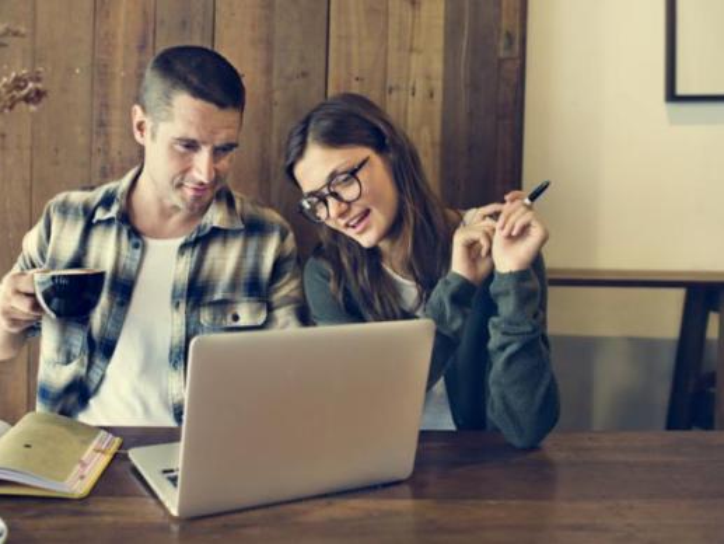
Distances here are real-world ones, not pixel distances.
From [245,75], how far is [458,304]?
842 mm

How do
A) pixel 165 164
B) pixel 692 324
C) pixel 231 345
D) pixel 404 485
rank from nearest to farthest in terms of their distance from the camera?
pixel 231 345 < pixel 404 485 < pixel 165 164 < pixel 692 324

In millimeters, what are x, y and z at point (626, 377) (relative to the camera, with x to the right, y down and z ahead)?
(701, 281, 2377)

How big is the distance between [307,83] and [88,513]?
131 centimetres

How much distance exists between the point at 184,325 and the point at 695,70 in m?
1.42

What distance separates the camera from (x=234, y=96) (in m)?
1.83

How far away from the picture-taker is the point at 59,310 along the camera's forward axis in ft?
4.06

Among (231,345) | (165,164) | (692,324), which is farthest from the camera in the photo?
(692,324)

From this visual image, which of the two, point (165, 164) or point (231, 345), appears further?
point (165, 164)

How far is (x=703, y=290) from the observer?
217 centimetres

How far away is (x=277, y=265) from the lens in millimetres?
2001

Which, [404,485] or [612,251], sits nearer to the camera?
[404,485]

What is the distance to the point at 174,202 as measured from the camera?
1892mm

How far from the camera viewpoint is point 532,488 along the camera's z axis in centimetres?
117

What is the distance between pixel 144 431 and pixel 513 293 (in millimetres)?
639

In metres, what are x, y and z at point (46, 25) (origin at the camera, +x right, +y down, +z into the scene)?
(-0.75, -0.58, 2.06)

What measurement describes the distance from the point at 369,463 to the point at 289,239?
947 millimetres

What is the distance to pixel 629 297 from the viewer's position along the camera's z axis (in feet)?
7.73

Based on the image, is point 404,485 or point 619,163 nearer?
point 404,485

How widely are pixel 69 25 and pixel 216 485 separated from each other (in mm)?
1428

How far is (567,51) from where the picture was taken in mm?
2247

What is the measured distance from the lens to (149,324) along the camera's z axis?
1.92 metres

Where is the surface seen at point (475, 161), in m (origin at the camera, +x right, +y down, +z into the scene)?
(0.27, -0.26, 2.14)
